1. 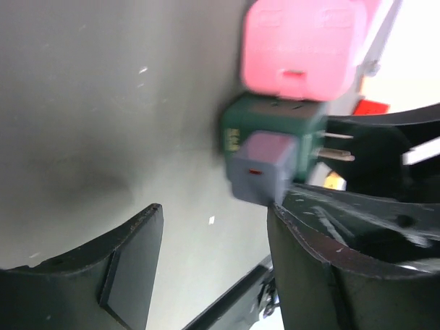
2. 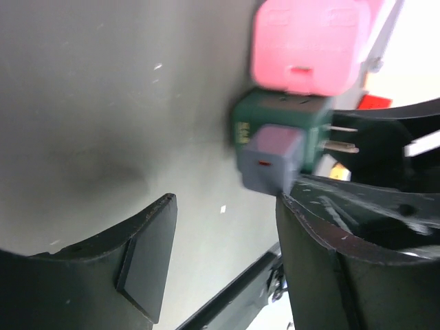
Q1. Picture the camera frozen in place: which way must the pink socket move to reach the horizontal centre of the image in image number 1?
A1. left

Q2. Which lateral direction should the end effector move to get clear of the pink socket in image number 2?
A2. left

